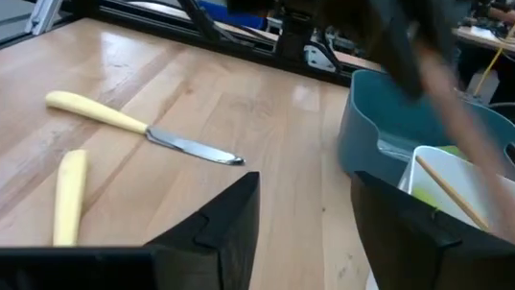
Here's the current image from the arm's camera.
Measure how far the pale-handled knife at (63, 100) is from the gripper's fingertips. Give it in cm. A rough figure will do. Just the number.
31
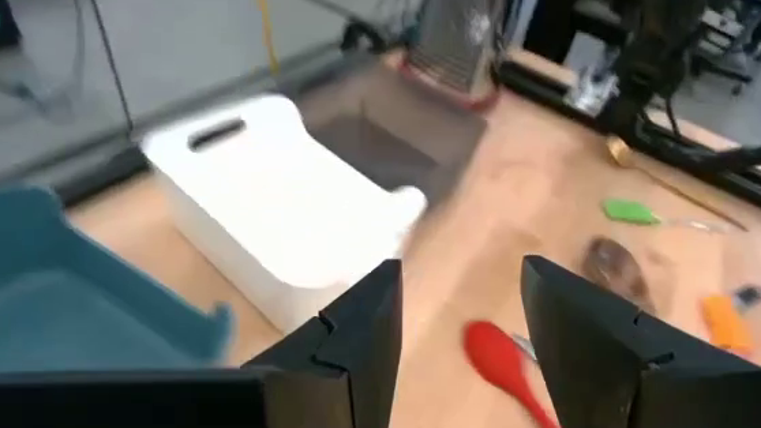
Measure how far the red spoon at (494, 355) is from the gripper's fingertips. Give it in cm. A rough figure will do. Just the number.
26
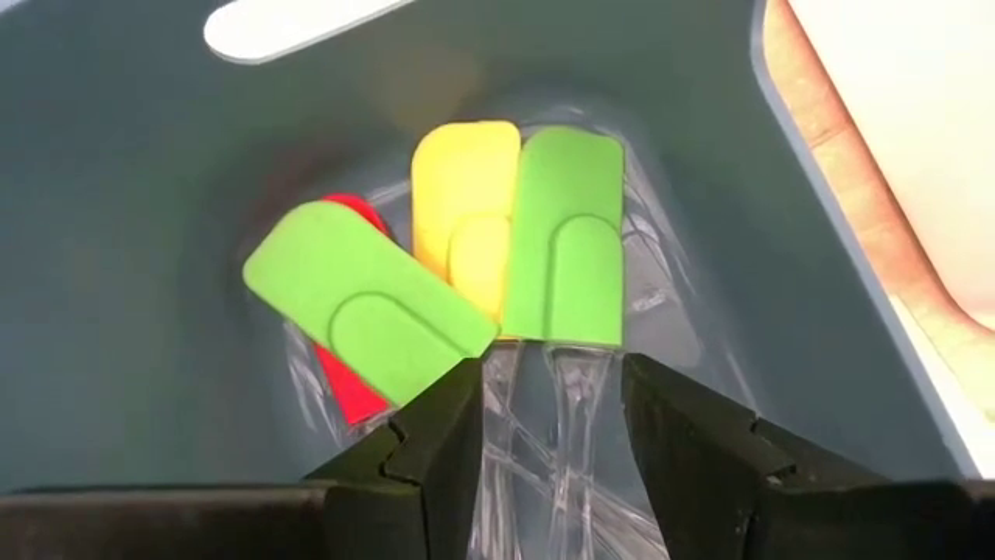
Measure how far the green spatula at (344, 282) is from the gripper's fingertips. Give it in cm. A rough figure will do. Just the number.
5
